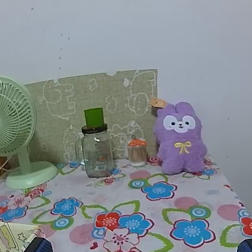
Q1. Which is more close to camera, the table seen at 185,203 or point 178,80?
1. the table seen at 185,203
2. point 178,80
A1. 1

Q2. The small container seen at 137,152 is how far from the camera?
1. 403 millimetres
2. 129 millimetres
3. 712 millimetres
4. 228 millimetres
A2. 3

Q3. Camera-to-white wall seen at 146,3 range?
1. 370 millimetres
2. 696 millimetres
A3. 2

